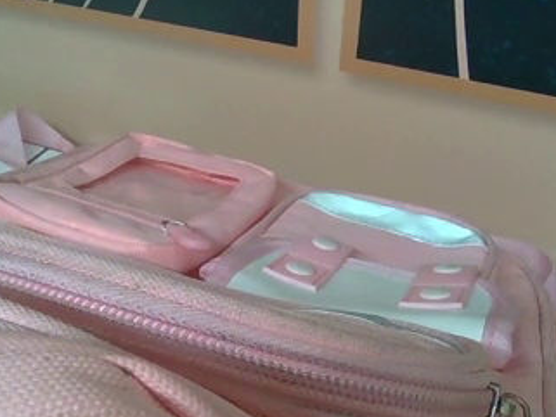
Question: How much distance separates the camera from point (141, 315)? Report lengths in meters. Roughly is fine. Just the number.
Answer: 0.10

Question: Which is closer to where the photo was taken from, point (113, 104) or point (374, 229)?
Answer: point (374, 229)

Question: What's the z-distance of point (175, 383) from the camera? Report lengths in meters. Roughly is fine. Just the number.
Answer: 0.08

